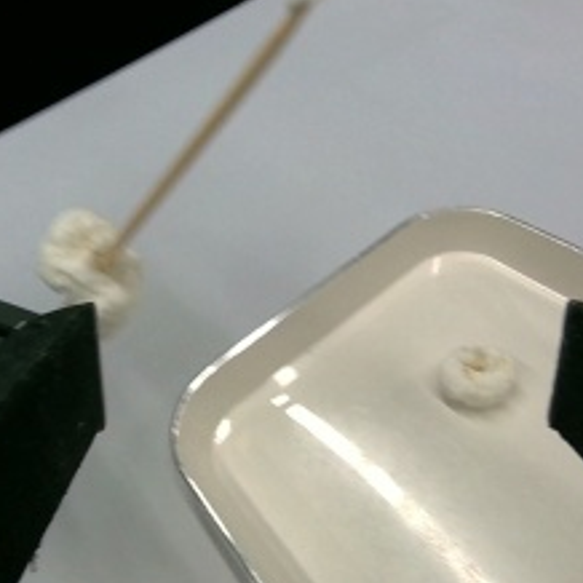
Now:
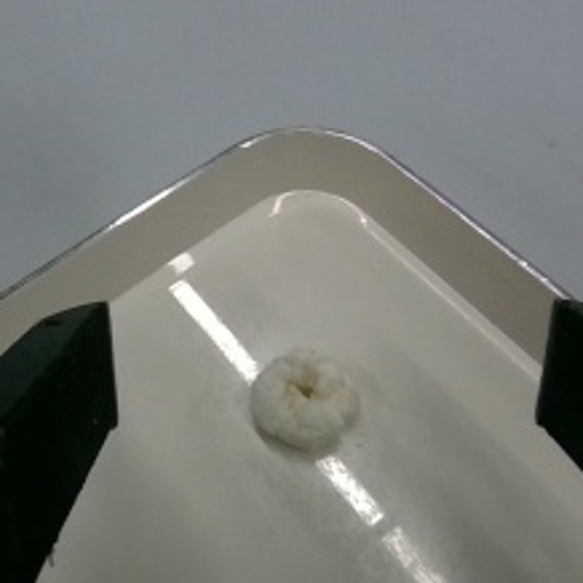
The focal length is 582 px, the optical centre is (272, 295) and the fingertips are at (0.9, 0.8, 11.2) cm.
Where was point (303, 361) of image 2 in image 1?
[473, 349]
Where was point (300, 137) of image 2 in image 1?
[443, 215]
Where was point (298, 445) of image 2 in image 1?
[476, 405]
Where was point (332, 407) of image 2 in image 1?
[501, 375]
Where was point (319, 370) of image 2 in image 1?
[486, 352]
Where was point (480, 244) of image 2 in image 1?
out of view
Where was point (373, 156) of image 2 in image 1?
[499, 220]
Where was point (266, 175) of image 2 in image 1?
[423, 243]
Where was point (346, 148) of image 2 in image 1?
[478, 218]
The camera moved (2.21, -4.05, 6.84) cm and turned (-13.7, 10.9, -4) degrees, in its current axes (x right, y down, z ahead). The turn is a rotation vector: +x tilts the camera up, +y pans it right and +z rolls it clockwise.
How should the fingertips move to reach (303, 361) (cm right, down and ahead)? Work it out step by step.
In image 1: (473, 349)
Lens distortion: small
Without the rotation = (473, 349) rotated by (13.7, -10.9, 4) degrees = (356, 219)
Shift in y = 219 - 361 = -142 px
Pixels from centre = 219 - 295 = -76 px
Depth = (focal length * move down - pixels from centre * move ahead) / shift = (582 * (-4.05) - (-76) * 6.84) / (-142) = (-2357.1 - (-519.84)) / (-142) = -1837.26 / (-142) = 12.9 cm
Right of the camera = (x - centre x) * depth / focal length = (303 - 272) * 12.9 / 582 = 0.7 cm
Down from the camera = (y - centre y) * depth / focal length = (361 - 295) * 12.9 / 582 = 1.5 cm
Offset = (right, down, depth) - fingertips = (0.7, 1.5, 12.9) - (0.9, 0.8, 11.2) = (-0.2, 0.7, 1.7) cm
Between the fingers? maybe
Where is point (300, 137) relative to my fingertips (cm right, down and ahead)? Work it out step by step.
In image 1: (443, 215)
Lens distortion: small
Without the rotation = (443, 215) rotated by (13.7, -10.9, 4) degrees = (344, 80)
Shift in y = 80 - 137 = -57 px
Pixels from centre = 80 - 295 = -215 px
Depth = (focal length * move down - pixels from centre * move ahead) / shift = (582 * (-4.05) - (-215) * 6.84) / (-57) = (-2357.1 - (-1470.6)) / (-57) = -886.5 / (-57) = 15.6 cm
Right of the camera = (x - centre x) * depth / focal length = (300 - 272) * 15.6 / 582 = 0.8 cm
Down from the camera = (y - centre y) * depth / focal length = (137 - 295) * 15.6 / 582 = -4.2 cm
Offset = (right, down, depth) - fingertips = (0.8, -4.2, 15.6) - (0.9, 0.8, 11.2) = (-0.1, -5.0, 4.4) cm
Between the fingers? no
